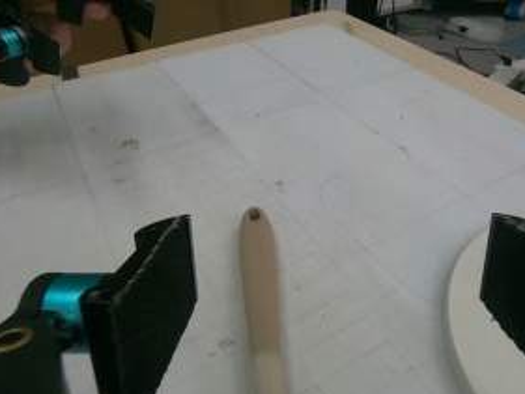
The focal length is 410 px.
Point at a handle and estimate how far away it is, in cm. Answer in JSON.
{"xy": [262, 309], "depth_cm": 23.2}
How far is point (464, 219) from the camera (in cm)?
29.8
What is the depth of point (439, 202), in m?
0.313
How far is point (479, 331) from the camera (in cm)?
21.8
